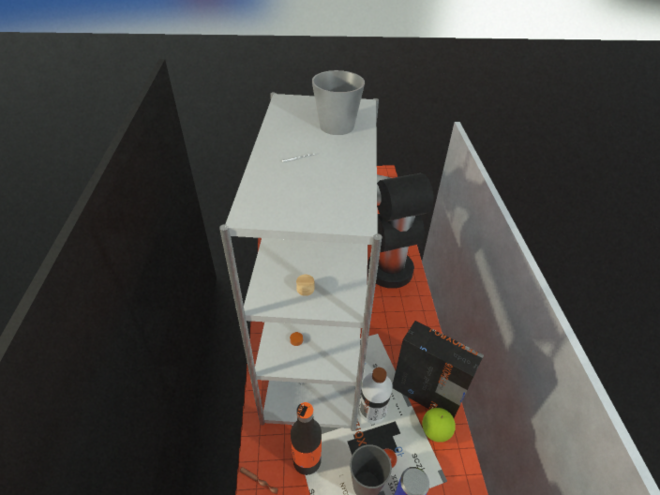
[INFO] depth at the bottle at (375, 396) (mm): 931
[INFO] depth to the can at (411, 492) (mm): 782
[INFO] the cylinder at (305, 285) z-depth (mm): 753
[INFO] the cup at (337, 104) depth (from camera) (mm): 734
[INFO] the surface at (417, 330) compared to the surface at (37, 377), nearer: surface at (37, 377)
